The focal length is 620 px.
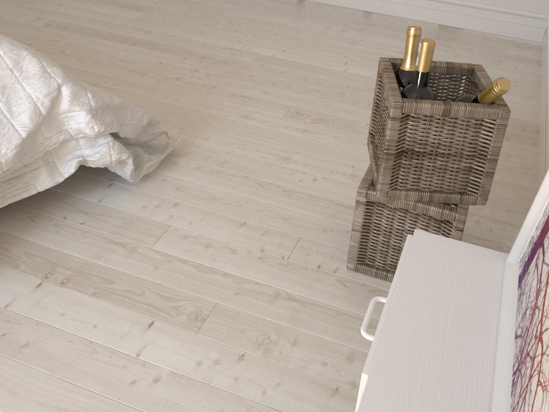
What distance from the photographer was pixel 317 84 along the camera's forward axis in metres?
2.71

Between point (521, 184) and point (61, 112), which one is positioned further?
point (521, 184)

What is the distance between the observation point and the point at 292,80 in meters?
2.73

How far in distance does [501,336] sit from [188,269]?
3.11 feet

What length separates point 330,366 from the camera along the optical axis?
1474mm

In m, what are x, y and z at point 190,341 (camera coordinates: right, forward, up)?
(-0.19, 1.51, -0.31)

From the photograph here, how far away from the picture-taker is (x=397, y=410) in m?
0.85

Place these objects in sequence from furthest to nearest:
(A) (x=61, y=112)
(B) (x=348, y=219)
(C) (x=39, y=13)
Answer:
(C) (x=39, y=13) > (B) (x=348, y=219) > (A) (x=61, y=112)

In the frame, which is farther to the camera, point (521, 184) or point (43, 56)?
point (521, 184)

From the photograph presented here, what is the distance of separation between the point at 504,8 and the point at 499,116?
2.23 m

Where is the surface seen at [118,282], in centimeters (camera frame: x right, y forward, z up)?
(-40, 166, -19)

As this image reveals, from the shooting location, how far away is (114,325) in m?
1.54

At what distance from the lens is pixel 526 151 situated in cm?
233

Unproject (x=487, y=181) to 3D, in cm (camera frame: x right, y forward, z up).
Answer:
(52, 150, 6)

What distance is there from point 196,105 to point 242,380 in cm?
132

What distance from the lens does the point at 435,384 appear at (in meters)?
0.89

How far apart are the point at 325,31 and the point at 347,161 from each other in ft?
4.34

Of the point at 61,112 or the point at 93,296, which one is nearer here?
the point at 93,296

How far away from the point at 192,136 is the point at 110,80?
0.60m

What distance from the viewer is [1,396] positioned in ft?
4.51

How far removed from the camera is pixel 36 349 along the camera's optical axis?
58.0 inches

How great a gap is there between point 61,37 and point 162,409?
218cm

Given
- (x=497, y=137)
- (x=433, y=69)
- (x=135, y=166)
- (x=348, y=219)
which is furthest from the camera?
(x=135, y=166)
